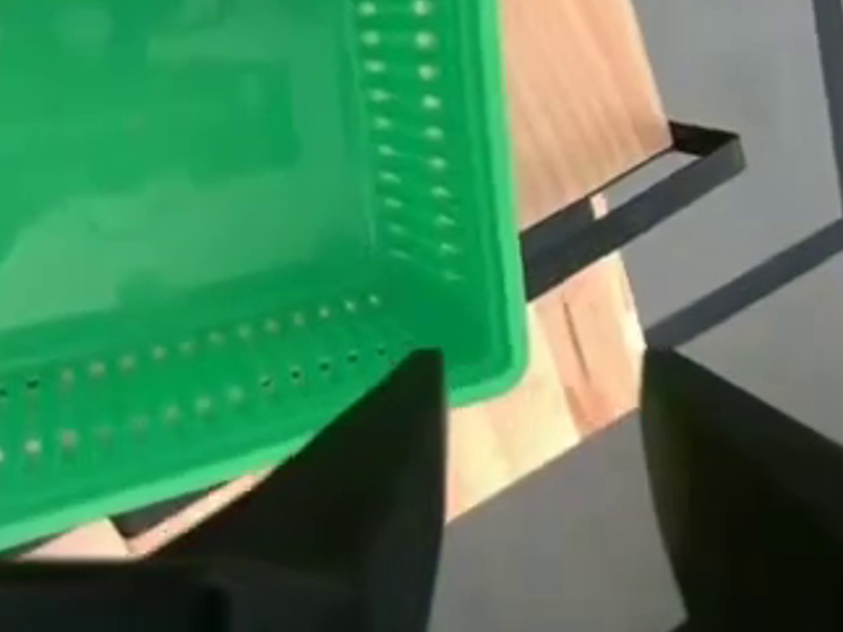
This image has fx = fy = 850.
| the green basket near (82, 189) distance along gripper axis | 4.4 inches |
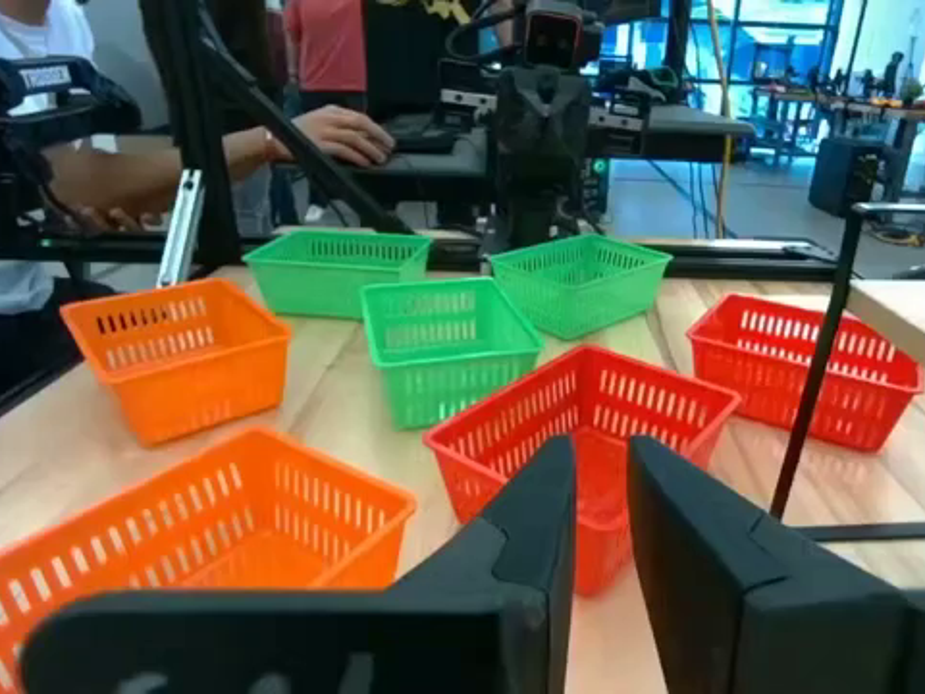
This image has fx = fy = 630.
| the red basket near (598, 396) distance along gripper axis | 11.3 inches |
